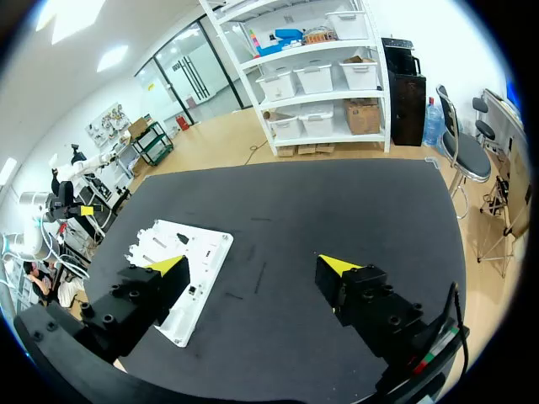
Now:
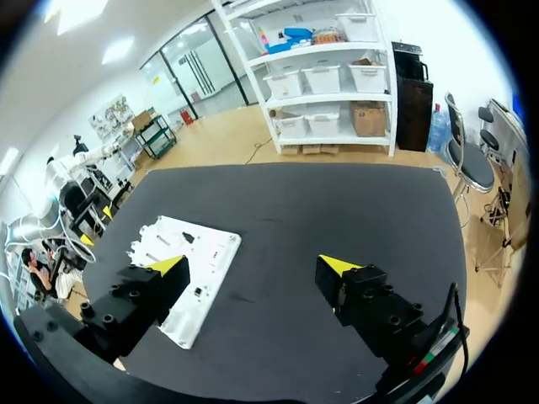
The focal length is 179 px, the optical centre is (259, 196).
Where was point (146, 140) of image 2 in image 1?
[143, 147]
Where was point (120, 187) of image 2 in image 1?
[119, 195]
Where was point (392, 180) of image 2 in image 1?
[383, 173]
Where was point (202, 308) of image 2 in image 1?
[196, 306]
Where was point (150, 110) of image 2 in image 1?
[146, 117]
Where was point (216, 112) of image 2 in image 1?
[212, 117]
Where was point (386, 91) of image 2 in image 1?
[378, 87]
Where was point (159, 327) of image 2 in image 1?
[157, 327]
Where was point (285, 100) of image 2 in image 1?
[278, 102]
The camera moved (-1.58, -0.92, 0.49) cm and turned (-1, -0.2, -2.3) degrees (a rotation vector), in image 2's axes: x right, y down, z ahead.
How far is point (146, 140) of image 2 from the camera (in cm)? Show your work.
In image 1: (143, 147)
Lens distortion: too large to triangulate
Depth by eye ≈ 267.8 cm
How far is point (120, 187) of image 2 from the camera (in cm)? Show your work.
In image 1: (119, 195)
Lens distortion: too large to triangulate
Depth by eye ≈ 234.6 cm
